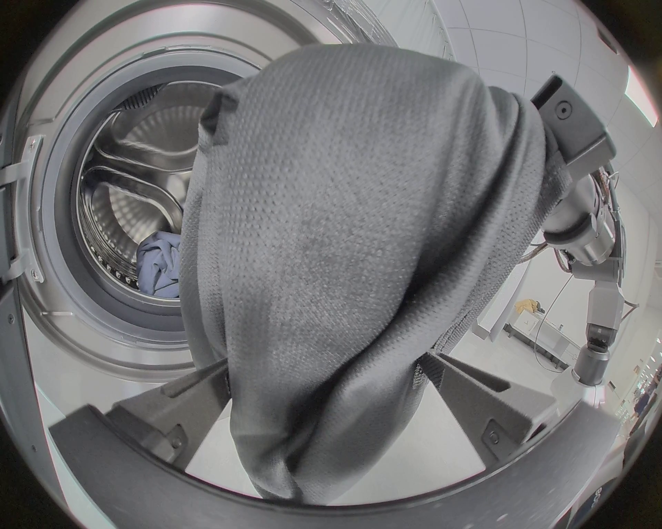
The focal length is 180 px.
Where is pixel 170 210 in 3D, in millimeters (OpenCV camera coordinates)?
(-354, -118, 305)

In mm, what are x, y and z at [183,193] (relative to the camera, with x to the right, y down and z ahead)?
(-319, -152, 306)

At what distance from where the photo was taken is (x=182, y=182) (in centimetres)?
29.5

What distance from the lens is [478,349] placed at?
3.540 feet

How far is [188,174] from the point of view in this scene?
0.968ft

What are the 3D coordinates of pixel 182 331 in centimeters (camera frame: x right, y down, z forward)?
(-18.9, 8.6, 18.0)

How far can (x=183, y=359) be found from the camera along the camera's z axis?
7.20 inches

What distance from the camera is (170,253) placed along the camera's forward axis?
0.846 ft

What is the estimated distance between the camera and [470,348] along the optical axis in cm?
106.7

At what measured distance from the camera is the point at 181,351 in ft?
0.58

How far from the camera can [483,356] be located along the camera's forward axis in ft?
3.25

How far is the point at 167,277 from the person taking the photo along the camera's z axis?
0.825 feet
